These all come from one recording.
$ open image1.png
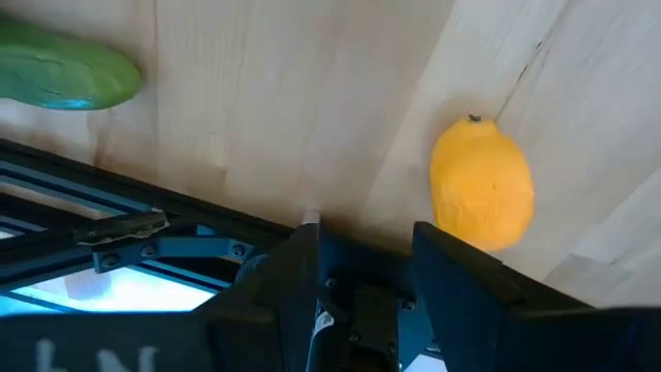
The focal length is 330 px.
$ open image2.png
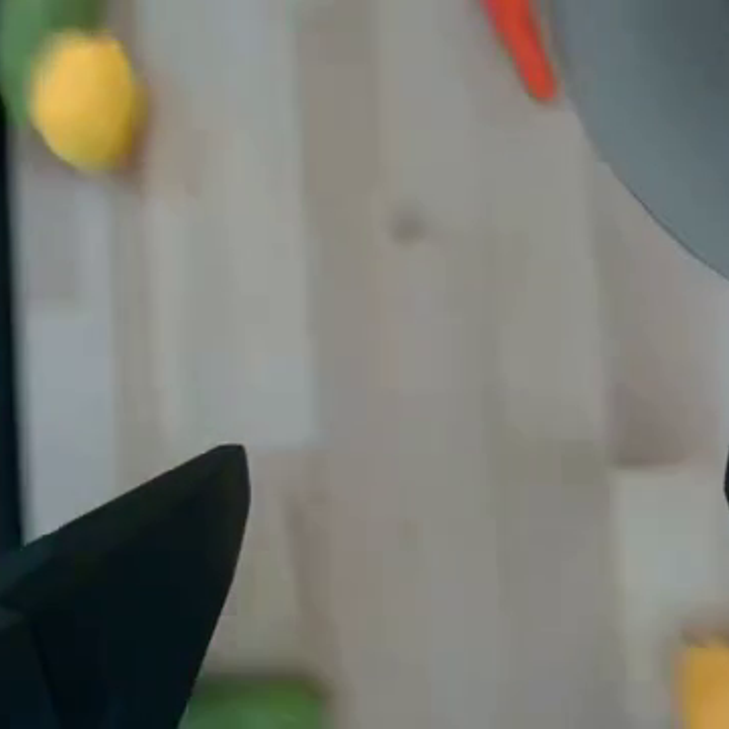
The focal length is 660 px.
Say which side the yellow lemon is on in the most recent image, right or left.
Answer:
Left.
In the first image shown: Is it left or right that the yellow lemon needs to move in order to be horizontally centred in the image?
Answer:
Left.
